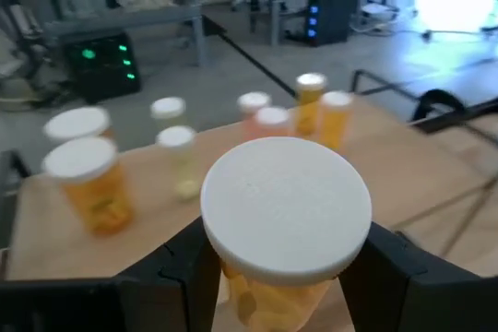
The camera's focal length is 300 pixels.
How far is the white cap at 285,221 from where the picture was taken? 2.9 in
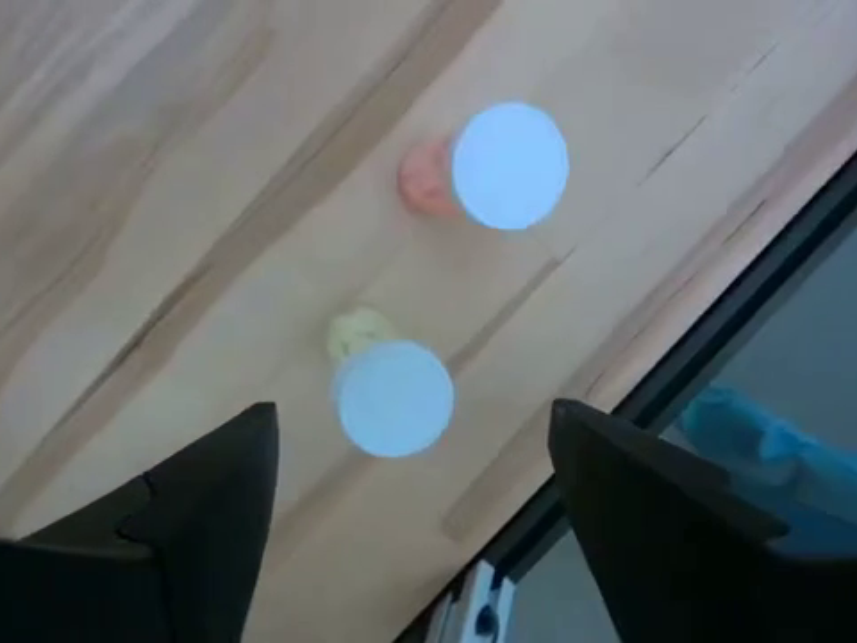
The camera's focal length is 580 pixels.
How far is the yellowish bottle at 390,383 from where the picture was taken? 5.9 in
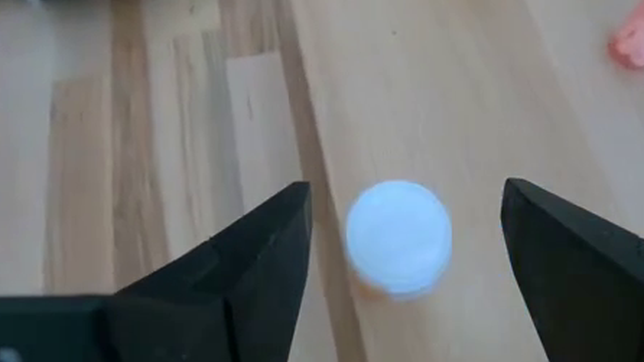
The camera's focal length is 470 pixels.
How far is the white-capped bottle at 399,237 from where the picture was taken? 4.5 in
